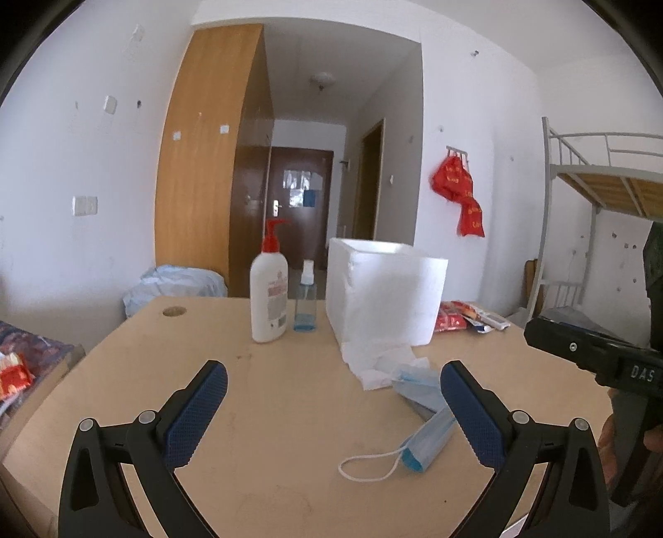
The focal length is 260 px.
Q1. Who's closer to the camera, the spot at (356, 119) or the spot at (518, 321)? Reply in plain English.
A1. Measured from the camera, the closer of the spot at (356, 119) and the spot at (518, 321) is the spot at (518, 321).

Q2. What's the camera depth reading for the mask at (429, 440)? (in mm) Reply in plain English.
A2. The distance between the lens and the mask at (429, 440) is 196 mm.

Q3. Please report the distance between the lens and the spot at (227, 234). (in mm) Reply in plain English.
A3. From where the picture was taken, the spot at (227, 234) is about 1575 mm away.

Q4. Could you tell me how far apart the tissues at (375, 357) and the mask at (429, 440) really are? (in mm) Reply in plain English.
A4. The Euclidean distance from the tissues at (375, 357) to the mask at (429, 440) measures 181 mm.

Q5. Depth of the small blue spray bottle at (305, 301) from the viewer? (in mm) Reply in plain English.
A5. In this image, the depth of the small blue spray bottle at (305, 301) is roughly 451 mm.

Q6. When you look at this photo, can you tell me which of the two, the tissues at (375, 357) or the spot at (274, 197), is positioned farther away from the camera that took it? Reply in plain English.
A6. Between the tissues at (375, 357) and the spot at (274, 197), the greater distance from the camera belongs to the spot at (274, 197).

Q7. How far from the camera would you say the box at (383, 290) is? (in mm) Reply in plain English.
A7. The box at (383, 290) appears at a camera distance of 381 mm.

